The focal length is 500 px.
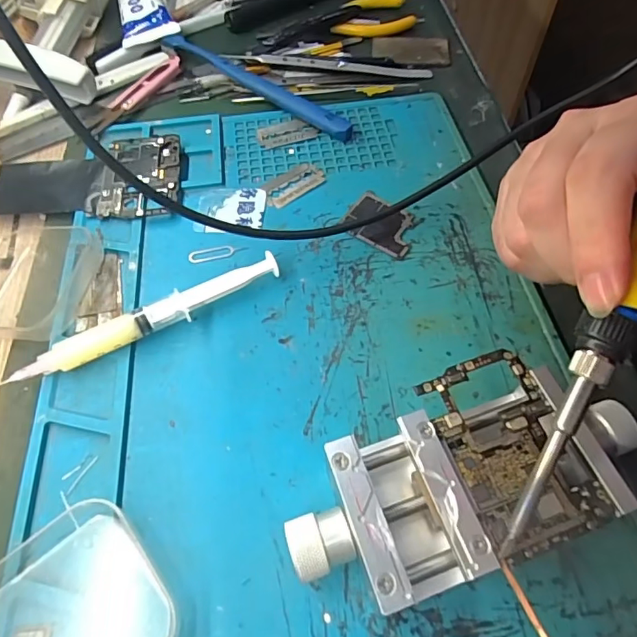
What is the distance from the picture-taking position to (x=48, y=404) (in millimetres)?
232

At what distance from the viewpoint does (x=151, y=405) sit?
235mm

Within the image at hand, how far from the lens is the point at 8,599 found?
0.194 m

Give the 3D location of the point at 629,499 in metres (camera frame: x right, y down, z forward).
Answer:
(0.108, 0.061, 0.181)

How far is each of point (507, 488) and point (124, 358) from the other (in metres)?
0.175

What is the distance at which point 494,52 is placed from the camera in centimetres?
85.5

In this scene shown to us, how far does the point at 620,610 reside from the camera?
0.630 feet

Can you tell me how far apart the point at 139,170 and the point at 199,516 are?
0.206m

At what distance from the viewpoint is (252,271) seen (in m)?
0.257

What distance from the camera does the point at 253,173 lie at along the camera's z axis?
1.020 ft

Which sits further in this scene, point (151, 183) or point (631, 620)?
point (151, 183)

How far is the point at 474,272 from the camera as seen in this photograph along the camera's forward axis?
0.267 meters

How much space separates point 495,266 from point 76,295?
0.217 meters

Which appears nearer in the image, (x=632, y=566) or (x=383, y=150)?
(x=632, y=566)

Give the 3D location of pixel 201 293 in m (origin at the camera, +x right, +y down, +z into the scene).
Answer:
(-0.059, -0.014, 0.250)

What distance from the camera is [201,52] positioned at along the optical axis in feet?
1.167

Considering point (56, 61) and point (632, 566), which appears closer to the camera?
point (632, 566)

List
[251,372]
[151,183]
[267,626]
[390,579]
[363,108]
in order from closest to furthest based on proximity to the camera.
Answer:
[390,579], [267,626], [251,372], [151,183], [363,108]

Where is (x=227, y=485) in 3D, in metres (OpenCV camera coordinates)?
(-0.038, 0.068, 0.217)

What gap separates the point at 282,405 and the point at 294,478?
32 millimetres

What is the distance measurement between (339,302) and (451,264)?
0.066 m

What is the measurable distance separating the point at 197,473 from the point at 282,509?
39 mm

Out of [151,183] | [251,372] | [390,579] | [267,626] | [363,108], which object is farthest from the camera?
[363,108]
